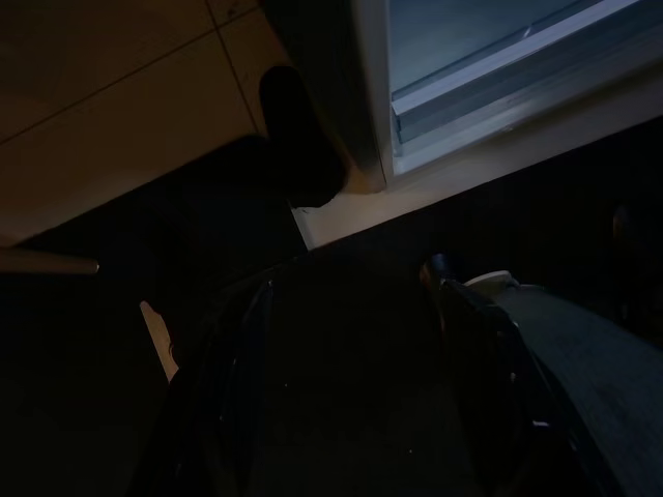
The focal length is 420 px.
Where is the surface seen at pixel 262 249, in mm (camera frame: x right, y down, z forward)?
(-105, 2, 610)

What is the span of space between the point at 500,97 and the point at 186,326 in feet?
1.69

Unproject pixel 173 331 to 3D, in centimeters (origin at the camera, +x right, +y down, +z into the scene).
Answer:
(-24.3, 12.6, 63.2)

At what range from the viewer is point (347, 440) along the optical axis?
0.60m

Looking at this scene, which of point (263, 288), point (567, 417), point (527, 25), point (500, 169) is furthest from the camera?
point (500, 169)

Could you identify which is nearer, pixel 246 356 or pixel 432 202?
pixel 246 356

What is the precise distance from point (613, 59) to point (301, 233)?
406mm

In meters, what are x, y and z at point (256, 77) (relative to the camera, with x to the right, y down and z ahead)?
(-0.111, -0.239, 0.591)

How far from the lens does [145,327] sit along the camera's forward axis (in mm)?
638

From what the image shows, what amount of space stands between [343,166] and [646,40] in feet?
1.14

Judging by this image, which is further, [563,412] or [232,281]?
[232,281]

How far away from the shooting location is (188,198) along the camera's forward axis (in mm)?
620

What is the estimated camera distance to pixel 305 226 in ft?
1.97

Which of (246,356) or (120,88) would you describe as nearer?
(246,356)

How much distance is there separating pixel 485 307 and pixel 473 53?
0.22 m

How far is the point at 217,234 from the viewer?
2.026 feet

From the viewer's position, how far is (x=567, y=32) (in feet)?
0.82

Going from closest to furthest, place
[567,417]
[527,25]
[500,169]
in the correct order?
[567,417] < [527,25] < [500,169]

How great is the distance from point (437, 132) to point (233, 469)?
0.44m

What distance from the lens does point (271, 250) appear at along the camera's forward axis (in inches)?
23.97

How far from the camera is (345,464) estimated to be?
0.61 metres

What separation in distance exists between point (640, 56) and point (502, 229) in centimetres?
23.1

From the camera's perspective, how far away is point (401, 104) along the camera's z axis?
0.27 metres
